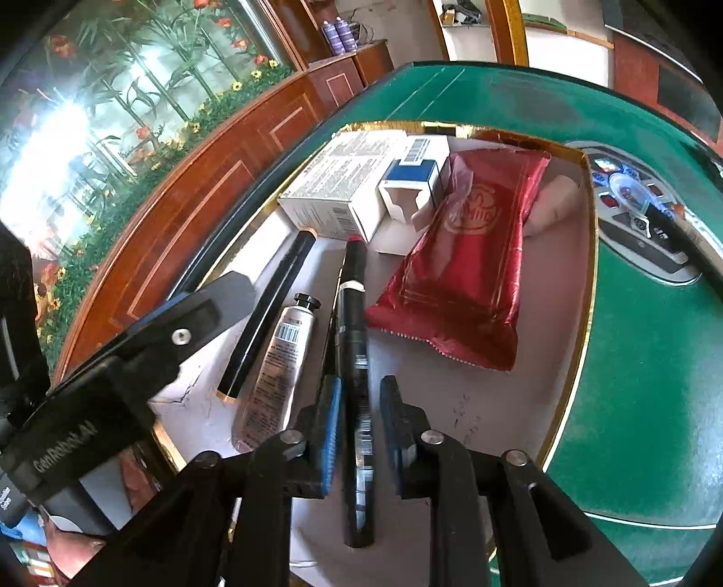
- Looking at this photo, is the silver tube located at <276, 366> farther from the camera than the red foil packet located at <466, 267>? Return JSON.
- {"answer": true}
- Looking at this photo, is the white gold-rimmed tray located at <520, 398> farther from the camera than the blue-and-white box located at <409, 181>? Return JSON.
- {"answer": false}
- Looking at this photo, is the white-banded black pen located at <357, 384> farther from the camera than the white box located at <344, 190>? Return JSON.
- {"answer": false}
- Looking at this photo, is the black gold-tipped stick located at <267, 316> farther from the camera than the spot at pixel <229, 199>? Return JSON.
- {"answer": false}
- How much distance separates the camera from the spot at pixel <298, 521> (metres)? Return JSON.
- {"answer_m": 0.12}
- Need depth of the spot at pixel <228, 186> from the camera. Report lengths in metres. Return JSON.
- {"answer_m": 0.87}
